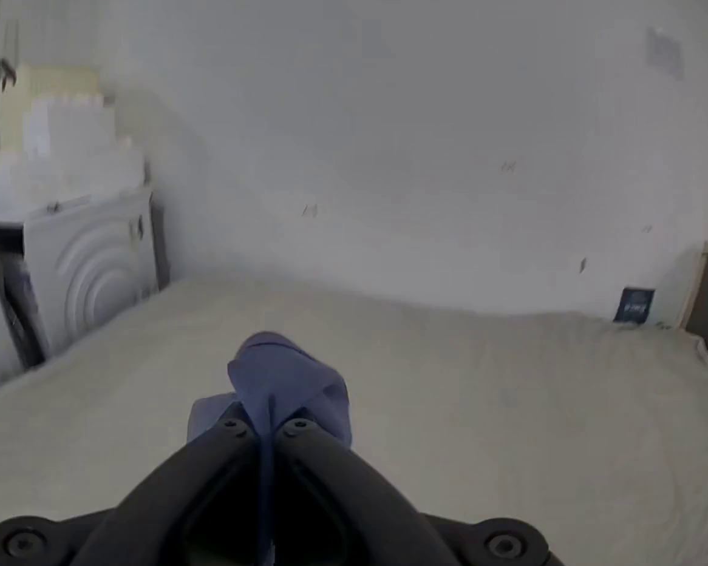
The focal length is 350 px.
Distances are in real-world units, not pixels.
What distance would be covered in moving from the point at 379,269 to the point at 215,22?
106.4 cm

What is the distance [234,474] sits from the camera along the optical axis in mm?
73

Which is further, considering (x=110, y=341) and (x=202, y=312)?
(x=202, y=312)

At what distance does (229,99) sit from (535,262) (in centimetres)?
118.8

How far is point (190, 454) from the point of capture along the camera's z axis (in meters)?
0.075

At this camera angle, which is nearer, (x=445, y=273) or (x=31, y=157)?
(x=31, y=157)

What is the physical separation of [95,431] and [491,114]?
128.9 cm

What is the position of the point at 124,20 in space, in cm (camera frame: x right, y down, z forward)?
(-88.5, -110.6, 91.2)

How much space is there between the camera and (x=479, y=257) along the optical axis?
3.663 ft

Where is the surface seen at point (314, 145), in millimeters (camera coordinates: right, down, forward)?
(-115, -448, 1059)

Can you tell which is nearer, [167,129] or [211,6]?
[211,6]

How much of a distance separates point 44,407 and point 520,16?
1628 mm

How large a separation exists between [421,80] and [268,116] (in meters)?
0.519

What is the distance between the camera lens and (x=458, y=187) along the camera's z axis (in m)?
1.047

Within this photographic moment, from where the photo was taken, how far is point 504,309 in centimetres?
116.5

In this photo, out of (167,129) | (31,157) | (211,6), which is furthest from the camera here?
(167,129)

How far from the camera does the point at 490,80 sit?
0.904 metres

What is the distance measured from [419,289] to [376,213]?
29.6cm

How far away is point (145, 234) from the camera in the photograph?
3.552 ft

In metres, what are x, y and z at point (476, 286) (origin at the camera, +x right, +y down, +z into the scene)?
(0.423, 0.017, 1.152)

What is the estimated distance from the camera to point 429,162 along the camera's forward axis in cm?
103.0

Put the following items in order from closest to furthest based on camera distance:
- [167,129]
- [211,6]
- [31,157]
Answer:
[31,157] → [211,6] → [167,129]

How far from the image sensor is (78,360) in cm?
62.5
